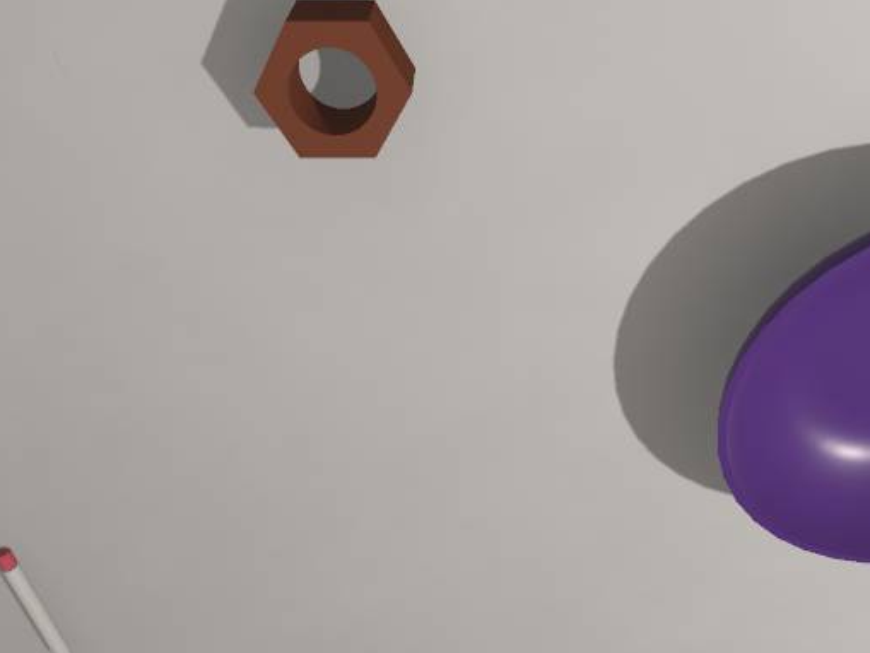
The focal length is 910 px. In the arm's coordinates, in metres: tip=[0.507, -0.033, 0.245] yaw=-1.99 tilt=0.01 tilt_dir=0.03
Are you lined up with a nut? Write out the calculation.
Nut: pixel (315, 117)
Where the gripper would land: above the picture
Offset right in the picture ≈ -0.032 m
Offset up in the picture ≈ -0.043 m
Picture right, in the arm's axes = (cos(yaw), sin(yaw)) = (cos(-1.99), sin(-1.99)) = (-0.407, -0.913)
Picture up, in the arm's axes = (-sin(yaw), cos(yaw)) = (0.913, -0.407)
Move = offset right · picture right + offset up · picture up = -0.032 · (-0.407, -0.913) + (-0.043) · (0.913, -0.407) = (-0.026, 0.047) m
New position = tip + move = (0.507, -0.033) + (-0.026, 0.047) = (0.481, 0.014) m
Distance to move = √((-0.026)² + 0.047²) = 0.054 m
Lined up (within 0.02 m)? 0.054 ≥ 0.02, so no
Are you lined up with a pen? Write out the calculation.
Pen: pixel (33, 605)
Where the gripper would land: above the picture
Offset right in the picture ≈ -0.183 m
Offset up in the picture ≈ -0.280 m
Picture right, in the arm's axes = (cos(yaw), sin(yaw)) = (cos(-1.99), sin(-1.99)) = (-0.407, -0.913)
Picture up, in the arm's axes = (-sin(yaw), cos(yaw)) = (0.913, -0.407)
Move = offset right · picture right + offset up · picture up = -0.183 · (-0.407, -0.913) + (-0.280) · (0.913, -0.407) = (-0.181, 0.281) m
New position = tip + move = (0.507, -0.033) + (-0.181, 0.281) = (0.326, 0.248) m
Distance to move = √((-0.181)² + 0.281²) = 0.334 m
Lined up (within 0.02 m)? 0.334 ≥ 0.02, so no
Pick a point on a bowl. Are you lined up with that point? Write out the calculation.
Bowl: pixel (862, 390)
Where the gripper would land: above the picture
Offset right in the picture ≈ 0.158 m
Offset up in the picture ≈ -0.146 m
Picture right, in the arm's axes = (cos(yaw), sin(yaw)) = (cos(-1.99), sin(-1.99)) = (-0.407, -0.913)
Picture up, in the arm's axes = (-sin(yaw), cos(yaw)) = (0.913, -0.407)
Move = offset right · picture right + offset up · picture up = 0.158 · (-0.407, -0.913) + (-0.146) · (0.913, -0.407) = (-0.198, -0.085) m
New position = tip + move = (0.507, -0.033) + (-0.198, -0.085) = (0.309, -0.118) m
Distance to move = √((-0.198)² + (-0.085)²) = 0.215 m
Lined up (within 0.02 m)? 0.215 ≥ 0.02, so no
